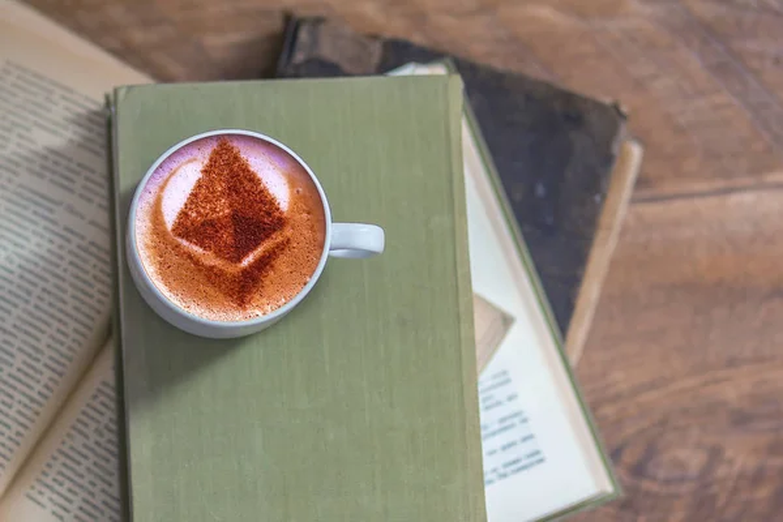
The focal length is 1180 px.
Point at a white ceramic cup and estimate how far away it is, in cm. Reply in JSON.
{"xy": [225, 330], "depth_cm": 45.4}
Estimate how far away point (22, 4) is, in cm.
56.6
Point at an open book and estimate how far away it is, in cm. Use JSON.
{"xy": [523, 364], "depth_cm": 57.5}
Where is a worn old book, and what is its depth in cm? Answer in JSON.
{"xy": [525, 157], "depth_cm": 59.6}
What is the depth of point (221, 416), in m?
0.47
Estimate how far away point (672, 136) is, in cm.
62.1
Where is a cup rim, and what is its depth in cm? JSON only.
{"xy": [185, 312], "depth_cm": 44.4}
